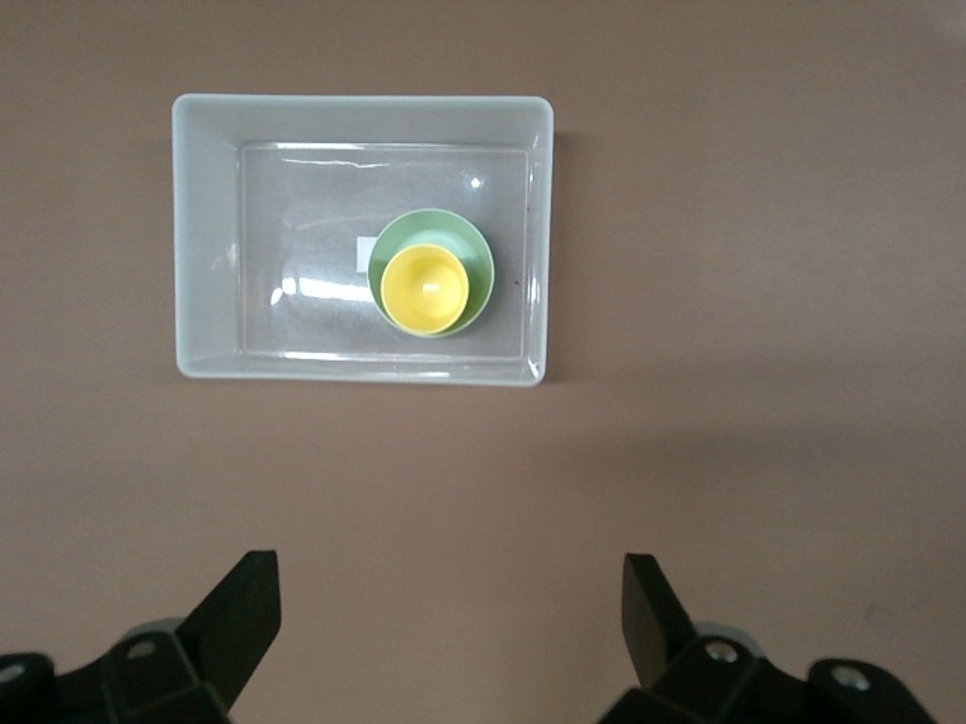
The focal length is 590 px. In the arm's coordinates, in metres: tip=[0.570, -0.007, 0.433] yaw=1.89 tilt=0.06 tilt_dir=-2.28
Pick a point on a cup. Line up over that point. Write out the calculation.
Cup: pixel (424, 287)
Spot straight below the gripper: (491, 411)
Offset right in the picture: about -0.056 m
Offset up in the picture: about 0.122 m
Picture right, in the arm's axes = (cos(yaw), sin(yaw)) = (cos(1.89), sin(1.89)) = (-0.314, 0.949)
Picture up, in the arm's axes = (-sin(yaw), cos(yaw)) = (-0.949, -0.314)
Move = offset right * picture right + offset up * picture up = -0.056 * (-0.314, 0.949) + 0.122 * (-0.949, -0.314) = (-0.098, -0.091) m
Goal = tip + move = (0.570, -0.007) + (-0.098, -0.091) = (0.472, -0.098) m
Length of the move = sqrt((-0.098)^2 + (-0.091)^2) = 0.134 m
Lined up already (within 0.02 m)? 0.134 >= 0.02, so no
